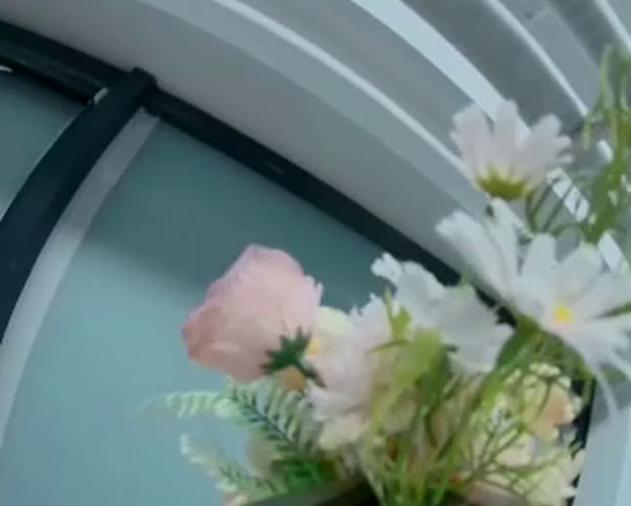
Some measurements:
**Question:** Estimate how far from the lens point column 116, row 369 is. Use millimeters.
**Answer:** ~739 millimeters

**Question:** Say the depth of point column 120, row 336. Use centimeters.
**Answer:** ~76.9 centimeters

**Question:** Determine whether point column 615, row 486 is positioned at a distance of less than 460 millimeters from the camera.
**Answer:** no

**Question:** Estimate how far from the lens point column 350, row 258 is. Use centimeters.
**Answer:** ~106.6 centimeters

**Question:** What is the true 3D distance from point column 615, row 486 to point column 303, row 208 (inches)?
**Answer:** ~83.3 inches

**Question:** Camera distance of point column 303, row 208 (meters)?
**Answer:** ~1.063 meters

